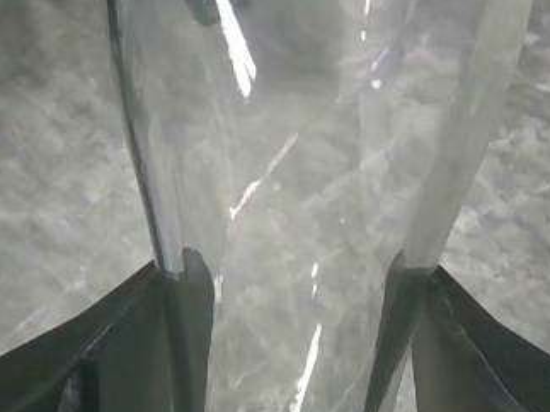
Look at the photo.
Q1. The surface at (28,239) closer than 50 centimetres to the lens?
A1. Yes

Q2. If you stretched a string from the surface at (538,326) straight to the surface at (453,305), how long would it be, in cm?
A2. Approximately 19.8 centimetres

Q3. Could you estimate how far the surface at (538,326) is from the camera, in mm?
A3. Approximately 292 millimetres

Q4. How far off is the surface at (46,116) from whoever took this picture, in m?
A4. Approximately 0.348 metres

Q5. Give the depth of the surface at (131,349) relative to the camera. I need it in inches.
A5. Approximately 4.2 inches

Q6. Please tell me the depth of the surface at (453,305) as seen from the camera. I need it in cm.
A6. Approximately 11.3 centimetres

